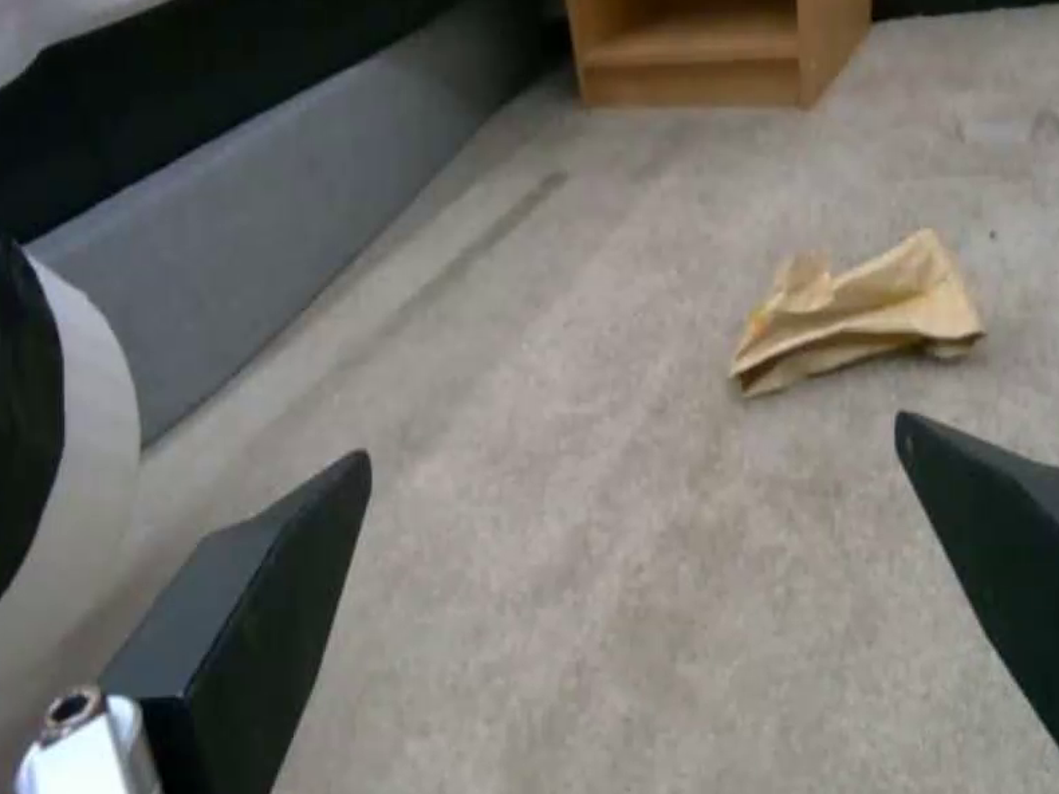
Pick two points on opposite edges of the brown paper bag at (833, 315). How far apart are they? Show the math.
Actual size: about 16.9 cm
Opposite edges: (746, 334), (965, 288)
Apparent size = sqrt((965 - 746)^2 + (334 - 288)^2) = 224 px
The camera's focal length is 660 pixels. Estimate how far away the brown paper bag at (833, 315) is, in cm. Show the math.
Distance from the camera = focal length * actual size / apparent size = 660 * 16.9 / 224 = 49.8 cm
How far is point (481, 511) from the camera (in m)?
0.519
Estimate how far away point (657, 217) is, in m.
0.807
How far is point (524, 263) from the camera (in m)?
0.803
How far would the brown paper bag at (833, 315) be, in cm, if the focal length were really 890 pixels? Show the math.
Distance from the camera = focal length * actual size / apparent size = 890 * 16.9 / 224 = 67.1 cm
